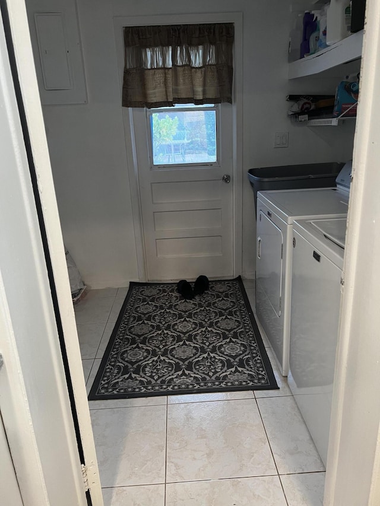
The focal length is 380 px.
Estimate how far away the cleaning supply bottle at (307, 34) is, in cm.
247.5
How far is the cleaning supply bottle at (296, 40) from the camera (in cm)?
272.5
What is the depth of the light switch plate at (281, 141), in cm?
302.1
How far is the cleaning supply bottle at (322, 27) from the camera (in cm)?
222.7
